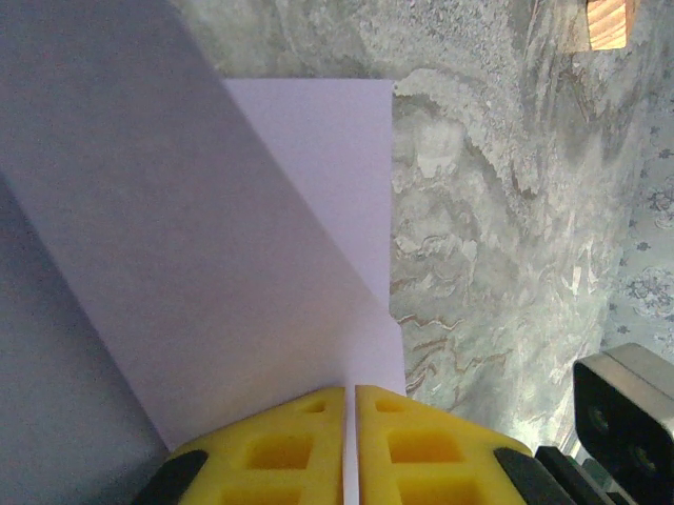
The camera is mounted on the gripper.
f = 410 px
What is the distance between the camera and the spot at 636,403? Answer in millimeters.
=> Around 122 millimeters
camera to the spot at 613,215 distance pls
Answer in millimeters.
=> Around 358 millimeters
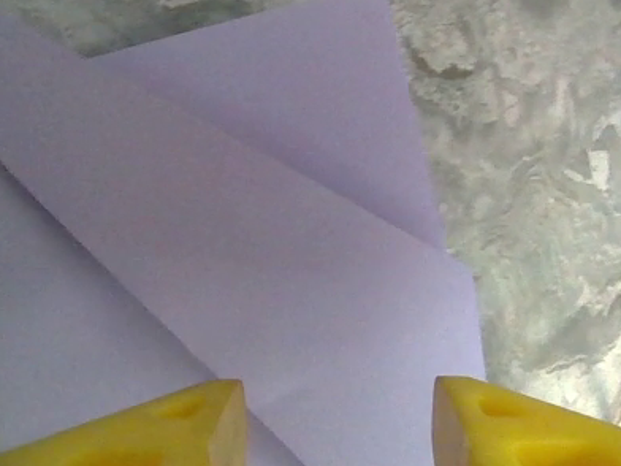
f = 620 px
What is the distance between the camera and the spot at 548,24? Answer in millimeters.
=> Around 239 millimeters
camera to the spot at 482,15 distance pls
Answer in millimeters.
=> Around 201 millimeters
